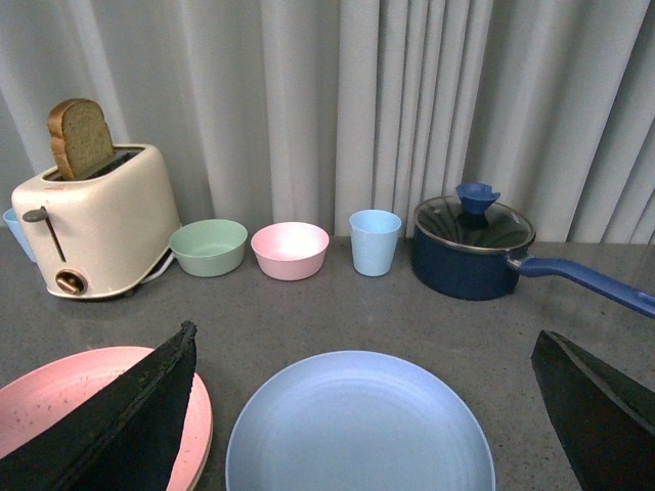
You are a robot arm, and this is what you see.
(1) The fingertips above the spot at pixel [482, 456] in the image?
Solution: yes
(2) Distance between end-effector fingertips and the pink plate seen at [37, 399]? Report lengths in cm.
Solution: 42.7
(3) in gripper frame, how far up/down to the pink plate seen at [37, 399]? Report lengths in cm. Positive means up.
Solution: -25.1
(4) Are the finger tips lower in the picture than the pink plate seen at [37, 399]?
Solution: no
